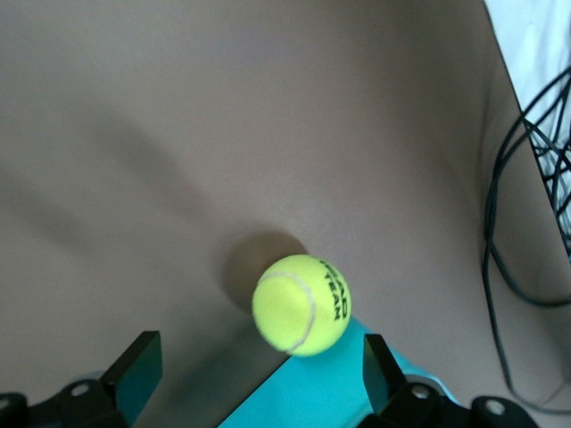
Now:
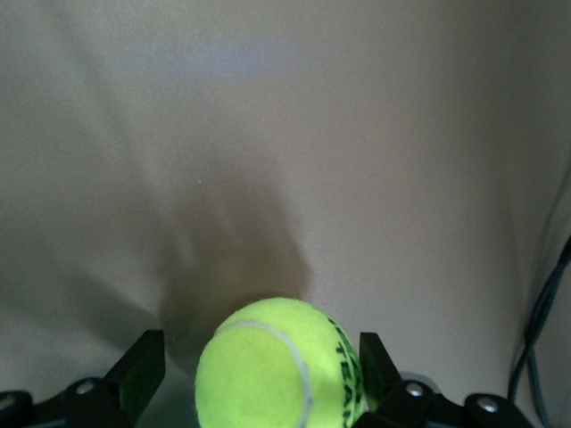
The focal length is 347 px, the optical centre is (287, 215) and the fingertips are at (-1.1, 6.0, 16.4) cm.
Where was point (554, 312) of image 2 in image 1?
[500, 203]
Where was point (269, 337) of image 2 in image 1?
[286, 278]
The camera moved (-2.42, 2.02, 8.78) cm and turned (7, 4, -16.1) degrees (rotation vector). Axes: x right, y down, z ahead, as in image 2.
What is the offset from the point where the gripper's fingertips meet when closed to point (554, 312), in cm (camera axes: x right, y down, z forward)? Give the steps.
In image 1: (500, 203)
Lens distortion: small
Corrected for the turn = (500, 203) rotated by (-7, -4, 16.1) degrees = (460, 299)
Disparity in x = 460 − 554 = -94 px
Pixels from centre = 460 − 287 = 173 px
Depth = (focal length × move right − pixels from centre × move ahead) ÷ disparity = (347 × (-2.42) − 173 × 8.78) ÷ (-94) = (-839.74 − 1518.94) ÷ (-94) = -2358.68 ÷ (-94) = 25.1 cm
Right of the camera ≈ 19.6 cm
Down from the camera ≈ 7.1 cm
From the fingertips = (right, down, depth) − fingertips = (19.6, 7.1, 25.1) − (-1.1, 6.0, 16.4) = (20.7, 1.1, 8.7) cm
Would closing now pinch that exact spot? no
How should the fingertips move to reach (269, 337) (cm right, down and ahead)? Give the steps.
In image 1: (286, 278)
Lens distortion: small
Corrected for the turn = (286, 278) rotated by (-7, -4, 16.1) degrees = (237, 317)
Disparity in x = 237 − 269 = -32 px
Pixels from centre = 237 − 287 = -50 px
Depth = (focal length × move right − pixels from centre × move ahead) ÷ disparity = (347 × (-2.42) − (-50) × 8.78) ÷ (-32) = (-839.74 − (-439)) ÷ (-32) = -400.74 ÷ (-32) = 12.5 cm
Right of the camera = (x − centre x) × depth ÷ focal length = (269 − 287) × 12.5 ÷ 347 = -0.6 cm
Down from the camera = (y − centre y) × depth ÷ focal length = (337 − 215) × 12.5 ÷ 347 = 4.4 cm
From the fingertips = (right, down, depth) − fingertips = (-0.6, 4.4, 12.5) − (-1.1, 6.0, 16.4) = (0.5, -1.6, -3.9) cm
Would closing now pinch that exact spot? no
